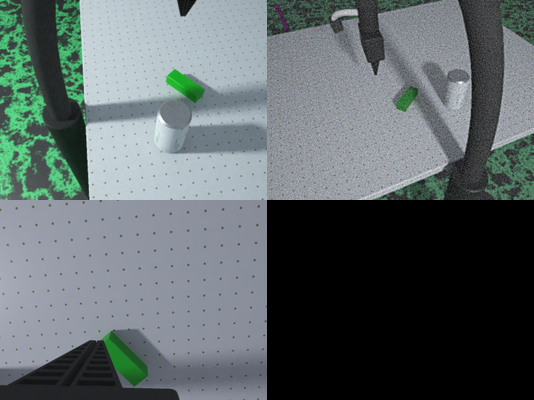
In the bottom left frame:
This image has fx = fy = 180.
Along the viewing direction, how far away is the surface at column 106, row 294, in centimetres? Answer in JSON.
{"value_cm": 29.5}
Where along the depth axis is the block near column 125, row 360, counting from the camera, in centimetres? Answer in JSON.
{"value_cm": 28.8}
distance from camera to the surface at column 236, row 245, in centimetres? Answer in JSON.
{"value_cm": 27.3}
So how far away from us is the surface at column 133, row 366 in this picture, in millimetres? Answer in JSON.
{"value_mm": 290}
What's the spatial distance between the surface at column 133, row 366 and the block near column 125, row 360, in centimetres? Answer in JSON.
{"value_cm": 1.7}
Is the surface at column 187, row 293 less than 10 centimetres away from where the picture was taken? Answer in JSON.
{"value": false}
